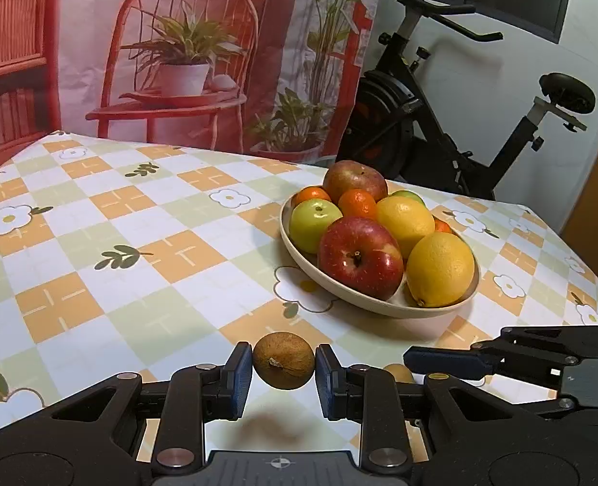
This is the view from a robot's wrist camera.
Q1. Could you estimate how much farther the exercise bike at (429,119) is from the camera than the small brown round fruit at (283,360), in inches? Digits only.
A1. 43.1

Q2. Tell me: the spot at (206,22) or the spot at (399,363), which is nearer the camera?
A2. spot at (399,363)

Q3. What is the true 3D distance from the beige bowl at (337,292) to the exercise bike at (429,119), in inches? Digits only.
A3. 46.9

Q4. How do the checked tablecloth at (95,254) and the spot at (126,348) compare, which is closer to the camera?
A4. spot at (126,348)

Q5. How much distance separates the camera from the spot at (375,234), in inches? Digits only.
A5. 9.9

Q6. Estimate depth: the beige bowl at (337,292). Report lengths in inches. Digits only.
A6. 10.2

